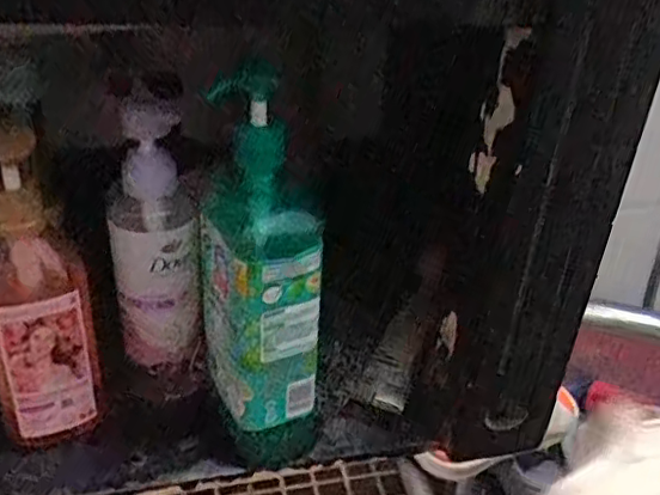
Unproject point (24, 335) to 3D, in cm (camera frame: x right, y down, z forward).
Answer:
(-19.9, 5.7, 45.5)

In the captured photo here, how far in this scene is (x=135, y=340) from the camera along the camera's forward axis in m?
0.52

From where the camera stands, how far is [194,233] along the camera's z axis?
480 mm

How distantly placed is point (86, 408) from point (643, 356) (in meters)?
0.86

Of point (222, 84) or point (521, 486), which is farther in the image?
point (521, 486)

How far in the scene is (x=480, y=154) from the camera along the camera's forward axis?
1.441 ft

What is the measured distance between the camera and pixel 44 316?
454 millimetres

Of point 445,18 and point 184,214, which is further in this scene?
point 184,214

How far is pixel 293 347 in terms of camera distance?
46.4 centimetres

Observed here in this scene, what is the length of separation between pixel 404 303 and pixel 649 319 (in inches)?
22.68

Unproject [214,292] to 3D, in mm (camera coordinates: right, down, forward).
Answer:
(-79, 31, 478)

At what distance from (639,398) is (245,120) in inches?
35.12

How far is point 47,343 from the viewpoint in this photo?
1.525 feet

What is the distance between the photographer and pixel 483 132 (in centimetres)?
45.3

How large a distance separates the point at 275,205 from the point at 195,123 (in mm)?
72

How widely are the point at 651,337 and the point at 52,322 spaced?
90.6 cm

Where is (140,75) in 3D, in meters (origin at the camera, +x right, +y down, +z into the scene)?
(-0.119, -0.108, 0.438)

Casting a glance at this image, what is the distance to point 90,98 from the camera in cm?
45.6

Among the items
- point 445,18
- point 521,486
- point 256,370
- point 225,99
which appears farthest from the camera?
point 521,486

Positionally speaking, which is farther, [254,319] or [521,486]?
[521,486]

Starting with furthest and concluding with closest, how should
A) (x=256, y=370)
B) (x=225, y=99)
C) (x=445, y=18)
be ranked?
(x=256, y=370)
(x=225, y=99)
(x=445, y=18)

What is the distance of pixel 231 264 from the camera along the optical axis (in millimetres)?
437

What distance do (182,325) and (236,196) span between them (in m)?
0.12
